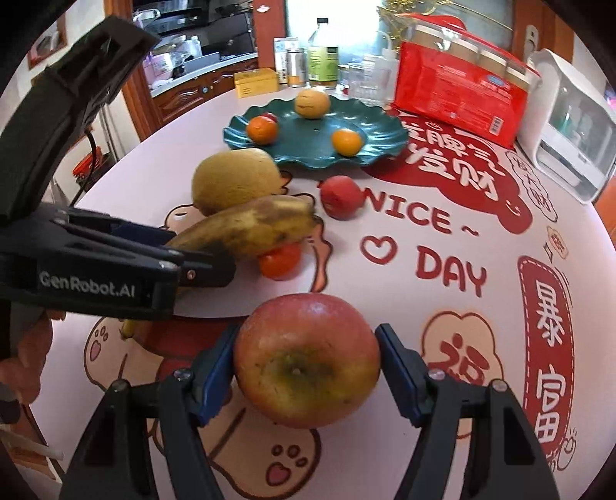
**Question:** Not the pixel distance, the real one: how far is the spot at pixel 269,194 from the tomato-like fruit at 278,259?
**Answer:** My estimate is 4.6 cm.

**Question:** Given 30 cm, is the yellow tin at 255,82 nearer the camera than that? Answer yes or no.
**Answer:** no

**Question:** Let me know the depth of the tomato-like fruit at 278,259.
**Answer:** It's about 15.1 cm away.

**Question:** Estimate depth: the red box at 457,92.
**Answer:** 27.9 cm.

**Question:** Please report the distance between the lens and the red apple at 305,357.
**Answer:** Close to 8.3 cm.

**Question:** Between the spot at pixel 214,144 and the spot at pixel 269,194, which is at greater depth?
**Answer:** It would be the spot at pixel 214,144.

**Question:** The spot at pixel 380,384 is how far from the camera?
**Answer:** Estimated at 12.4 cm.

